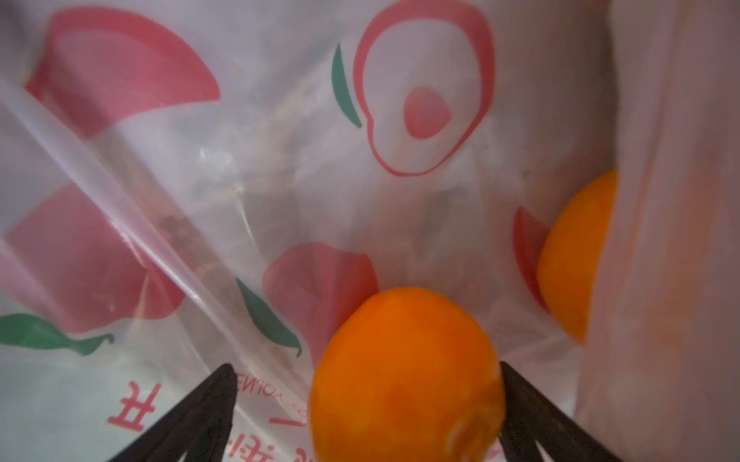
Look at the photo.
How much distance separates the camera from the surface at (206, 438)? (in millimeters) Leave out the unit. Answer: 79
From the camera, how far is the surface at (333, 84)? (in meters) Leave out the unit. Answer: 0.082
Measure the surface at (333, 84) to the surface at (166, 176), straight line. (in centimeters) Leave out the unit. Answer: 6.3
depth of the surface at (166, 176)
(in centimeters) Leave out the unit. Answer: 8.8
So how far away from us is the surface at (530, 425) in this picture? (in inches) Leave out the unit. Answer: 2.8
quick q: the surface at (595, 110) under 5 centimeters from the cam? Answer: No.
